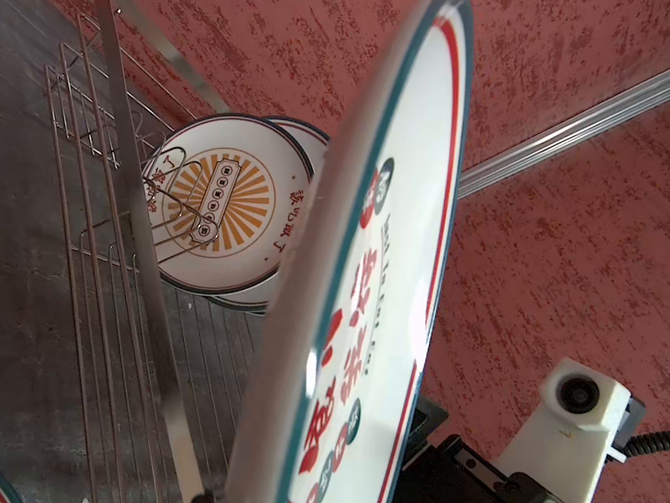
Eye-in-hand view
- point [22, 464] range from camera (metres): 0.222
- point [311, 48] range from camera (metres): 0.636
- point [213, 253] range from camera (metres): 0.404
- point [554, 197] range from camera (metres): 0.955
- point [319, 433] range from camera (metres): 0.143
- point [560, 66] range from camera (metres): 0.835
